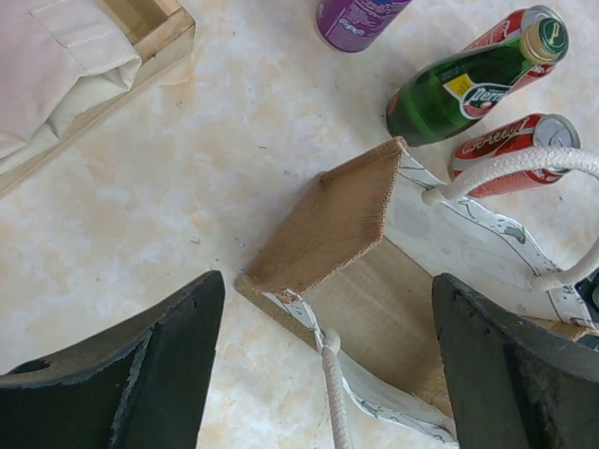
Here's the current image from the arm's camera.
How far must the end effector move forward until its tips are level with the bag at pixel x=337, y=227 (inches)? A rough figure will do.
Close to 5 in.

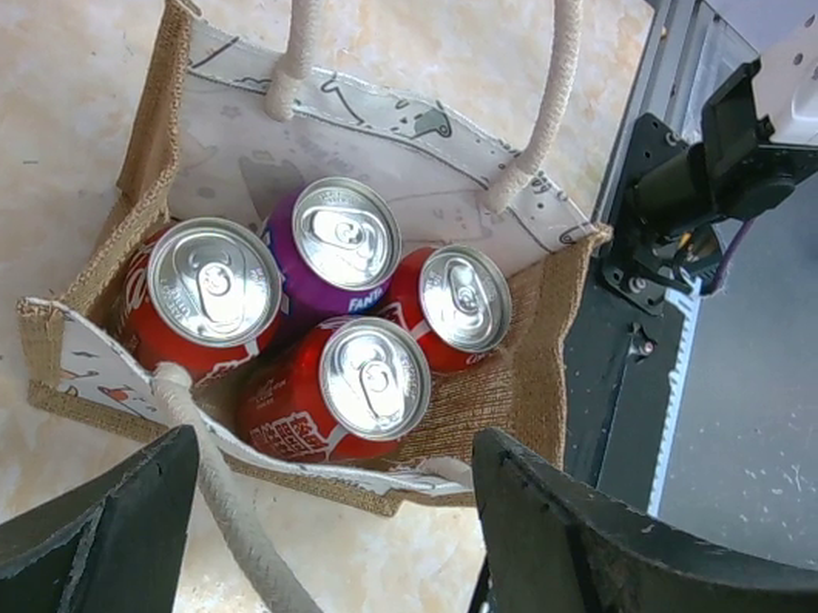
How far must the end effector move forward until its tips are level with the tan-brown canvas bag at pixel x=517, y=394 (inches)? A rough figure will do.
Close to 3 in.

